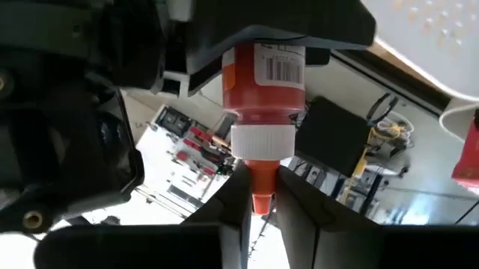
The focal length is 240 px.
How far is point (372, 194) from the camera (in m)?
3.139
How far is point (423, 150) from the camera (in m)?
2.177
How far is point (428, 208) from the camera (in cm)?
357.5
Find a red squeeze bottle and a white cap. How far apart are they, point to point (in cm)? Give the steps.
Red squeeze bottle: at (263, 67), depth ≈ 8.1 cm
White cap: at (262, 142), depth ≈ 8.7 cm
Difference in the image plane ≈ 2.5 cm
Depth difference = 8.7 - 8.1 = 0.6 cm
Straight-line distance = sqrt(difference in the image plane^2 + depth difference^2) = sqrt(2.5^2 + 0.6^2) = 2.6 cm
